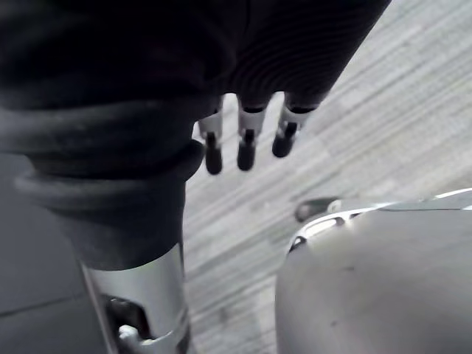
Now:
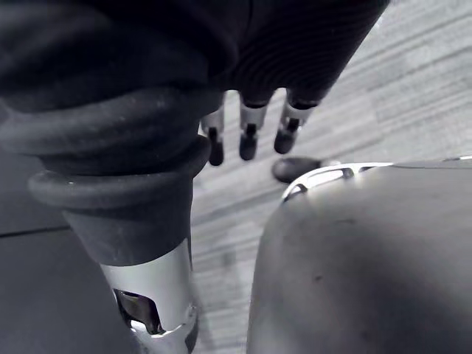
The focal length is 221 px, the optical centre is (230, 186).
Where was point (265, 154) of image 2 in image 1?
[242, 201]
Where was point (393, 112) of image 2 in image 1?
[343, 146]
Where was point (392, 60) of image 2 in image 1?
[331, 106]
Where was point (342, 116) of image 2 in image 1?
[301, 157]
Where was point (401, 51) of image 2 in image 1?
[336, 98]
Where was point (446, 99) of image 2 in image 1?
[385, 128]
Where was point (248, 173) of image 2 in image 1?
[230, 221]
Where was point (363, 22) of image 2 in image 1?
on the gripper
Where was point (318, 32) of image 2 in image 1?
on the gripper
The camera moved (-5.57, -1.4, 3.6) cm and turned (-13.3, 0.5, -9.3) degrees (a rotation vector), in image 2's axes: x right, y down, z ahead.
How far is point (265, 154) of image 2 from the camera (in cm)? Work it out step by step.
In image 1: (242, 201)
Lens distortion: small
Without the rotation = (242, 201) rotated by (13.3, -0.5, 9.3) degrees = (242, 151)
Shift in x = 242 - 265 = -23 px
Pixels from centre = 242 - 230 = 12 px
Depth = (focal length * move right - pixels from centre * move ahead) / shift = (221 * (-5.57) - 12 * 3.6) / (-23) = (-1230.97 - 43.2) / (-23) = -1274.17 / (-23) = 55.4 cm
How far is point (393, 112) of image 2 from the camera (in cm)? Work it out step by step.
In image 1: (343, 146)
Lens distortion: small
Without the rotation = (343, 146) rotated by (13.3, -0.5, 9.3) degrees = (357, 111)
Shift in x = 357 - 393 = -36 px
Pixels from centre = 357 - 230 = 127 px
Depth = (focal length * move right - pixels from centre * move ahead) / shift = (221 * (-5.57) - 127 * 3.6) / (-36) = (-1230.97 - 457.2) / (-36) = -1688.17 / (-36) = 46.9 cm
